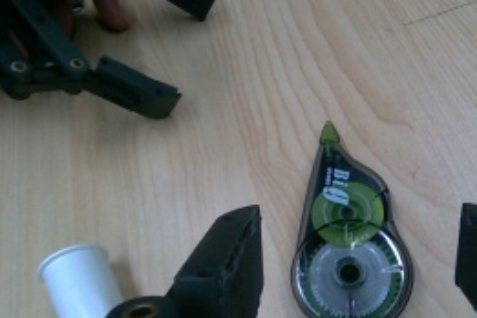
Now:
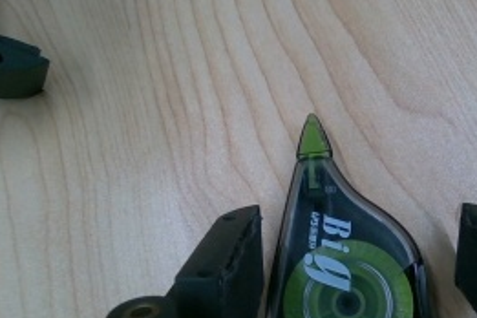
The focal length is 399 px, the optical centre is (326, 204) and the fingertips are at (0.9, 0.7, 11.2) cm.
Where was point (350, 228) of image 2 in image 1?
[348, 175]
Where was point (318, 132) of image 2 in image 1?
[332, 129]
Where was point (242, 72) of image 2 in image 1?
[287, 103]
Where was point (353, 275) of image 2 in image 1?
[351, 197]
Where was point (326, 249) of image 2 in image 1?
[335, 185]
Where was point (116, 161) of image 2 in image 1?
[214, 152]
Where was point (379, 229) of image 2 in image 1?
[365, 177]
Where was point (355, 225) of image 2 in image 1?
[351, 174]
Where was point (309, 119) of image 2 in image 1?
[327, 123]
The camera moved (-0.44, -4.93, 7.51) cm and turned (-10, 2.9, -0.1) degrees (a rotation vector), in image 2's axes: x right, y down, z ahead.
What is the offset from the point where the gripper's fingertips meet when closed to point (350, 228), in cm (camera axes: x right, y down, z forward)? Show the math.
Same point in image 1: (348, 175)
Lens distortion: small
Corrected for the turn = (348, 175) rotated by (10, -2.9, 0.1) degrees = (328, 103)
Shift in y = 103 − 228 = -125 px
Pixels from centre = 103 − 204 = -101 px
Depth = (focal length × move down − pixels from centre × move ahead) ÷ shift = (399 × (-4.93) − (-101) × 7.51) ÷ (-125) = (-1967.07 − (-758.51)) ÷ (-125) = -1208.56 ÷ (-125) = 9.7 cm
Right of the camera = (x − centre x) × depth ÷ focal length = (350 − 326) × 9.7 ÷ 399 = 0.6 cm
Down from the camera = (y − centre y) × depth ÷ focal length = (228 − 204) × 9.7 ÷ 399 = 0.6 cm
From the fingertips = (right, down, depth) − fingertips = (0.6, 0.6, 9.7) − (0.9, 0.7, 11.2) = (-0.3, -0.1, -1.5) cm
Between the fingers? yes
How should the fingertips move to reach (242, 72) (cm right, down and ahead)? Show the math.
Same point in image 1: (287, 103)
Lens distortion: small
Corrected for the turn = (287, 103) rotated by (10, -2.9, 0.1) degrees = (264, 24)
Shift in y = 24 − 72 = -48 px
Pixels from centre = 24 − 204 = -180 px
Depth = (focal length × move down − pixels from centre × move ahead) ÷ shift = (399 × (-4.93) − (-180) × 7.51) ÷ (-48) = (-1967.07 − (-1351.8)) ÷ (-48) = -615.27 ÷ (-48) = 12.8 cm
Right of the camera = (x − centre x) × depth ÷ focal length = (242 − 326) × 12.8 ÷ 399 = -2.7 cm
Down from the camera = (y − centre y) × depth ÷ focal length = (72 − 204) × 12.8 ÷ 399 = -4.2 cm
From the fingertips = (right, down, depth) − fingertips = (-2.7, -4.2, 12.8) − (0.9, 0.7, 11.2) = (-3.6, -4.9, 1.6) cm
Between the fingers? no
